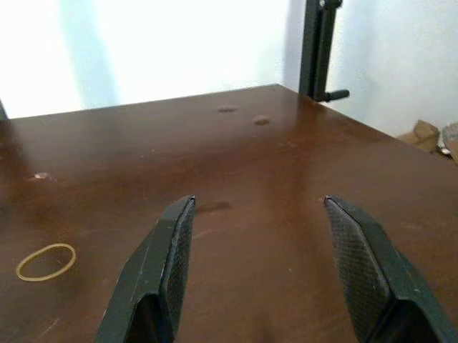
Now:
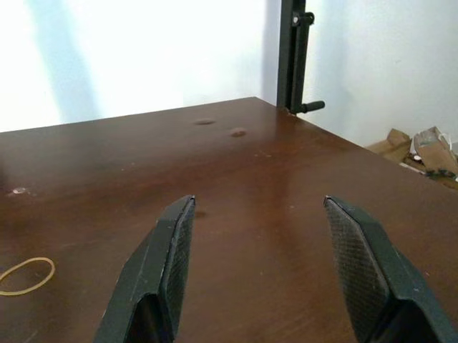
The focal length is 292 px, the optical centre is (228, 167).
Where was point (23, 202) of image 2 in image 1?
[45, 187]
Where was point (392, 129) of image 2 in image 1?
[419, 121]
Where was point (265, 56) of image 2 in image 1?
[288, 42]
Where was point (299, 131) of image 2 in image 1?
[324, 120]
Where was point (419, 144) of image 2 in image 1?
[448, 137]
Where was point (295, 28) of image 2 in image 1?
[321, 11]
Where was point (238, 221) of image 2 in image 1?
[261, 213]
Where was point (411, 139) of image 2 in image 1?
[440, 132]
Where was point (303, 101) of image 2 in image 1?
[327, 90]
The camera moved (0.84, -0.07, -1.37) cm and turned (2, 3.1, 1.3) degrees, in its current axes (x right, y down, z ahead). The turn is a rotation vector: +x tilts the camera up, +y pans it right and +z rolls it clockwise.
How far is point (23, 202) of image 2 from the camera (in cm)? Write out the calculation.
In image 1: (45, 187)
Lens distortion: small
With the camera's turn undone = (45, 187) rotated by (-2, -3.1, -1.3) degrees = (22, 203)
Parallax in x = 22 - 23 = -1 px, too small to triangulate
Estimated depth ~ 36.7 cm
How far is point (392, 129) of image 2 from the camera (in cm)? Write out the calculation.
In image 1: (419, 121)
Lens distortion: small
With the camera's turn undone = (419, 121) rotated by (-2, -3.1, -1.3) degrees = (395, 129)
Parallax in x = 395 - 392 = 3 px, too small to triangulate
Estimated depth ~ 130.0 cm
